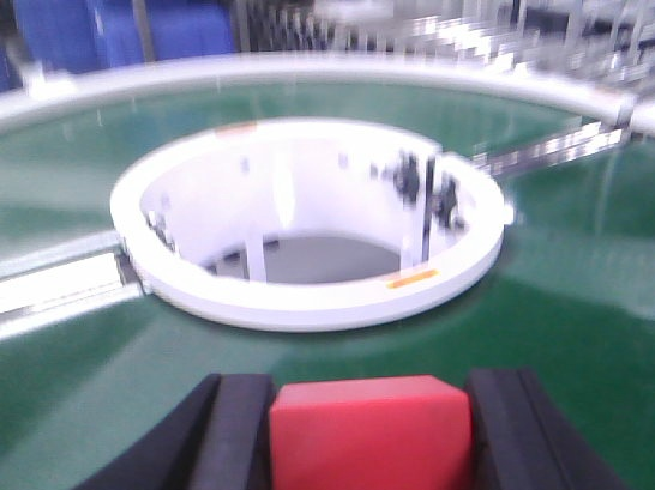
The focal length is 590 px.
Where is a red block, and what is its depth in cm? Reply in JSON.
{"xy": [372, 454], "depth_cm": 11.1}
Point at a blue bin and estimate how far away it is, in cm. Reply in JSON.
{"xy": [187, 29], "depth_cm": 235.8}
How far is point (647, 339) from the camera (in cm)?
68.7
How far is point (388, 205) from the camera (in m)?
1.183
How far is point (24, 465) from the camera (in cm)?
54.0
